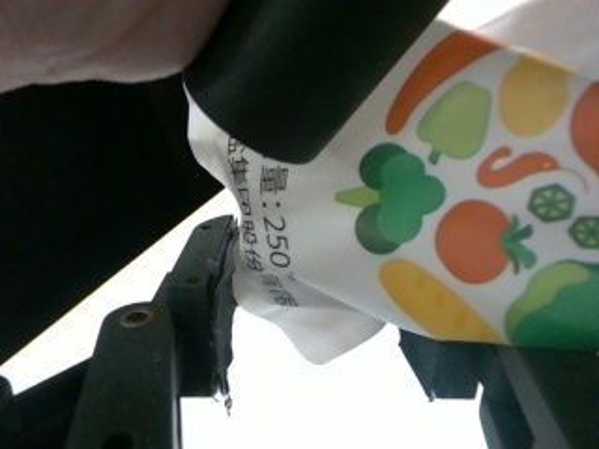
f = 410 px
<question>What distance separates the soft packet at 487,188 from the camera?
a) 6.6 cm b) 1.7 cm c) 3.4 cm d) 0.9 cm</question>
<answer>a) 6.6 cm</answer>
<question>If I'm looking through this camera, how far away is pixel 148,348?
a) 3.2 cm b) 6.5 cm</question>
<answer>b) 6.5 cm</answer>
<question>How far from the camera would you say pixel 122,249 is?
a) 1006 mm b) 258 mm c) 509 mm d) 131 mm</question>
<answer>a) 1006 mm</answer>
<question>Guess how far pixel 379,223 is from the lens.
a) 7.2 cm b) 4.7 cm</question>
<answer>a) 7.2 cm</answer>
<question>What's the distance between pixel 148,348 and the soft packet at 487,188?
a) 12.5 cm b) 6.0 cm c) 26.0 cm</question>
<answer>b) 6.0 cm</answer>
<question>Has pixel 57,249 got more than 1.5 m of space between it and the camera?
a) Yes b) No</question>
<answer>b) No</answer>
